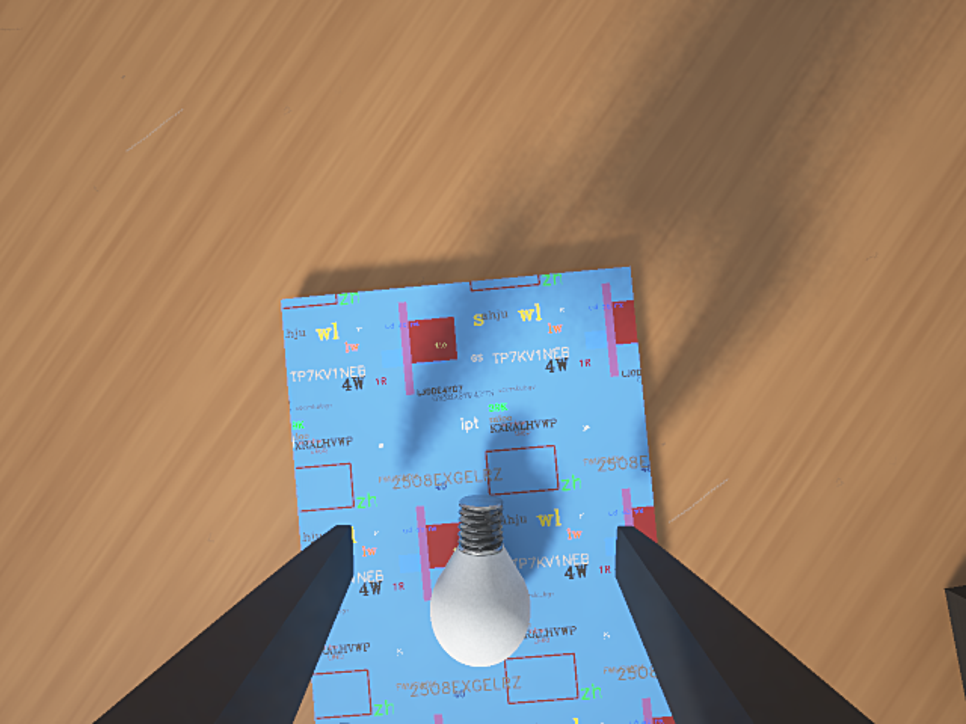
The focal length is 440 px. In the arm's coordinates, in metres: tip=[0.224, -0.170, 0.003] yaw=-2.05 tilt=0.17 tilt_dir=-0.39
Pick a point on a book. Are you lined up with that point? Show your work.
Book: pixel (450, 432)
Spot straight below the gripper: (484, 545)
Gap right in the picture ≈ -0.011 m
Gap up in the picture ≈ 0.030 m
Picture right, in the arm's axes = (cos(yaw), sin(yaw)) = (cos(-2.05), sin(-2.05)) = (-0.461, -0.887)
Picture up, in the arm's axes = (-sin(yaw), cos(yaw)) = (0.887, -0.461)
Move = gap right * picture right + gap up * picture up = -0.011 * (-0.461, -0.887) + 0.030 * (0.887, -0.461) = (0.032, -0.004) m
New position = tip + move = (0.224, -0.170) + (0.032, -0.004) = (0.256, -0.174) m
Length of the move = sqrt(0.032^2 + (-0.004)^2) = 0.032 m
Lined up (within 0.02 m)? 0.032 >= 0.02, so no
